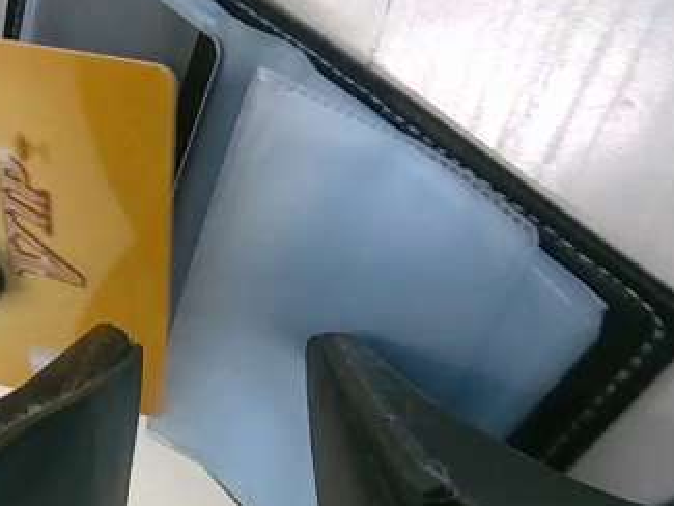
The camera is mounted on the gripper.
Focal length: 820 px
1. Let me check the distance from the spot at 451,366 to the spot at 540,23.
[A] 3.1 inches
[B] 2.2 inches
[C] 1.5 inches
[B] 2.2 inches
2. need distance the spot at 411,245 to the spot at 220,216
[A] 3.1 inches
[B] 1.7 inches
[B] 1.7 inches
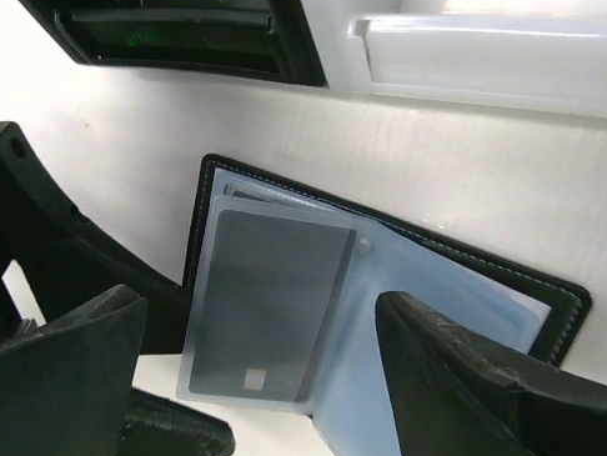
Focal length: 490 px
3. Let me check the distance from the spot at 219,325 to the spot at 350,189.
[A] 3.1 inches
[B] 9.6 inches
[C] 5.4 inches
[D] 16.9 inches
[A] 3.1 inches
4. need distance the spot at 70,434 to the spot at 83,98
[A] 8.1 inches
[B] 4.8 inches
[A] 8.1 inches
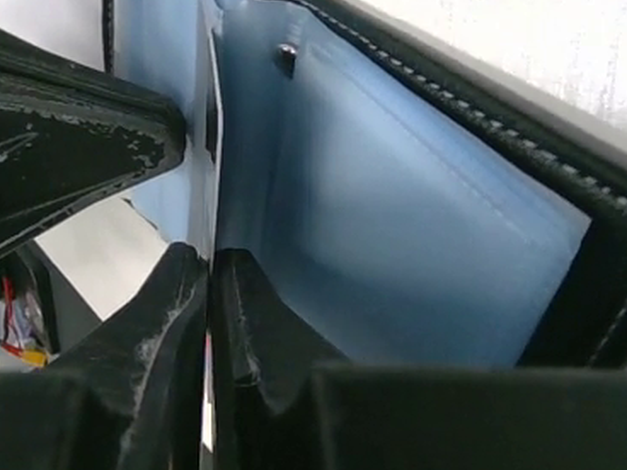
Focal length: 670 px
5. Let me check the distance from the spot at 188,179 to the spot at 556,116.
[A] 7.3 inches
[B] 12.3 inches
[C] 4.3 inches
[C] 4.3 inches
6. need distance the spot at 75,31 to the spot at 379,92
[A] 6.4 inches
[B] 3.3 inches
[A] 6.4 inches
